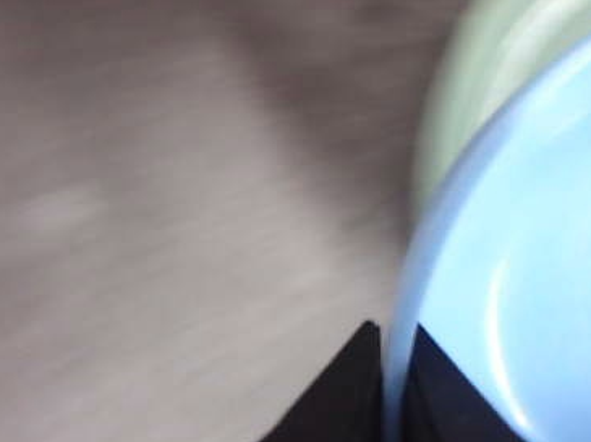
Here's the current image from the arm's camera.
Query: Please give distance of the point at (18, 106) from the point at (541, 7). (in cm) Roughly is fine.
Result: I'd say 14 cm.
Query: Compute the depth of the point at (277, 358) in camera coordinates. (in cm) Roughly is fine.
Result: The depth is 21 cm.
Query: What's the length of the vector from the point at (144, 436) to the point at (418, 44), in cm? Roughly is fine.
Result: About 13 cm.
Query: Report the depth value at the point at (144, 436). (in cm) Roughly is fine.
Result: It's 21 cm away.
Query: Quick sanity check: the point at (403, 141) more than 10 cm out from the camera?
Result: Yes.
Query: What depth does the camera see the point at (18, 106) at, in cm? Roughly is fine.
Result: I'd say 19 cm.
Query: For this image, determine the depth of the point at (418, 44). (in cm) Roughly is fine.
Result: About 21 cm.
